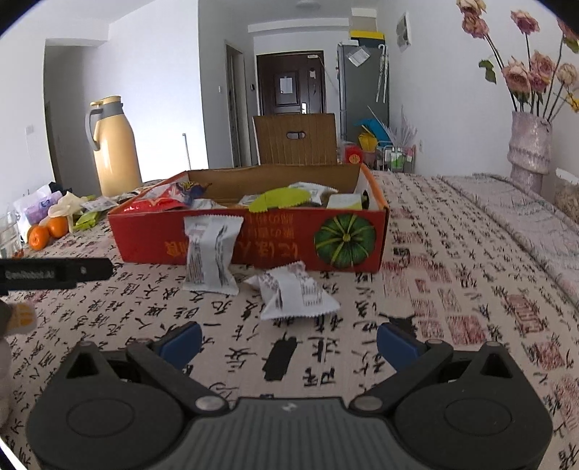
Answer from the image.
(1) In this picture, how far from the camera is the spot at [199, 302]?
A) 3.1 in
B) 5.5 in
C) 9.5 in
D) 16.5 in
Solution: C)
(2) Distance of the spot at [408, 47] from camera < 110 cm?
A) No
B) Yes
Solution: A)
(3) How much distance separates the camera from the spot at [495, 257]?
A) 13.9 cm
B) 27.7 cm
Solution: B)
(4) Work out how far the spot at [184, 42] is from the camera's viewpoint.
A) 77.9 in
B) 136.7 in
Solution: A)
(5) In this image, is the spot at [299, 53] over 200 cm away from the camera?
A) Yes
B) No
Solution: A)
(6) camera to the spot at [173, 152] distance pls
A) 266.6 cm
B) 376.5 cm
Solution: A)
